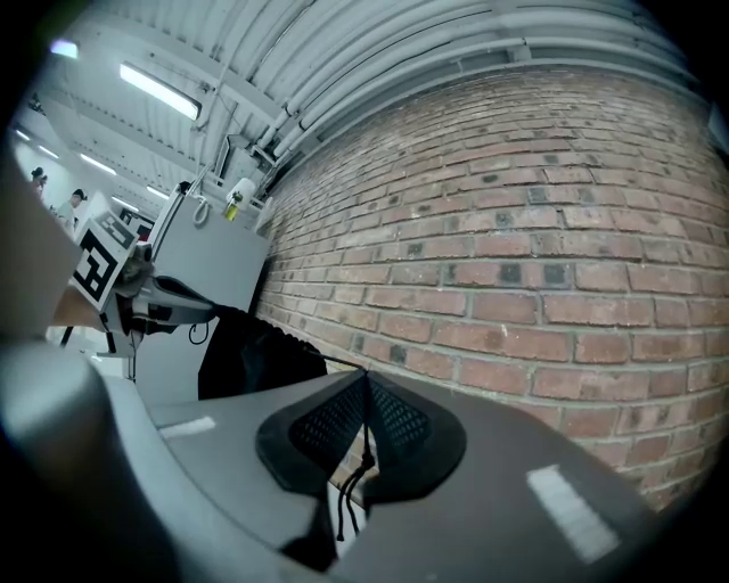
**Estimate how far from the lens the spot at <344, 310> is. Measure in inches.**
18.1 in from the camera.

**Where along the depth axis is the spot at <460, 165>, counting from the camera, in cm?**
I'd estimate 36.8 cm.

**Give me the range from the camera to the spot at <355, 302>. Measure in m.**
Maybe 0.445 m.

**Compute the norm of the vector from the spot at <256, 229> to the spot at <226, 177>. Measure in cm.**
Best guess: 147.9 cm.

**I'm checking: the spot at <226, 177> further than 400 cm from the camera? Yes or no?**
no

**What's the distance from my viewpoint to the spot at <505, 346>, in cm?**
Approximately 22.7 cm.

